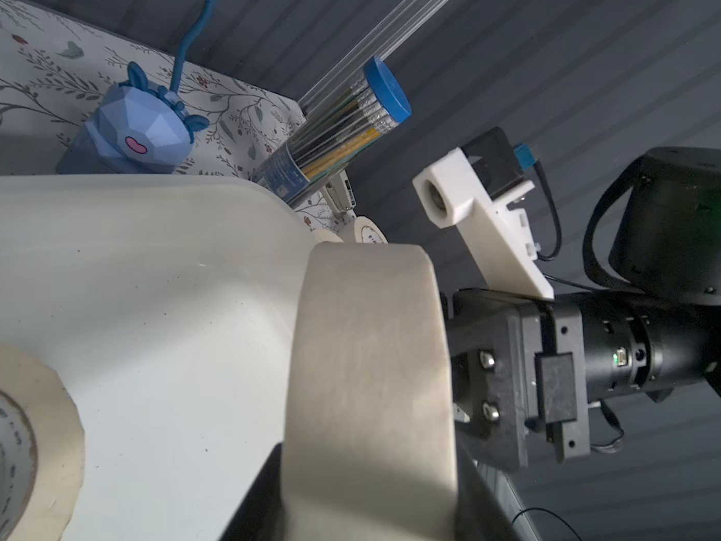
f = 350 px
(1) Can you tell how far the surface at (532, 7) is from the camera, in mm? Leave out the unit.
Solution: 522
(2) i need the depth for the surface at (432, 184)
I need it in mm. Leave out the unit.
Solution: 186
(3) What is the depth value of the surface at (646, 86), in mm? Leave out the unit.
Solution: 492
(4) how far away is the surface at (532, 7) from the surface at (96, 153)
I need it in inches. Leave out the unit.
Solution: 24.0
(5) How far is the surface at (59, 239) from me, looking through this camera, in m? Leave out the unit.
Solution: 0.186
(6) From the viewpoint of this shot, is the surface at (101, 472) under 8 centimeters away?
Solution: no
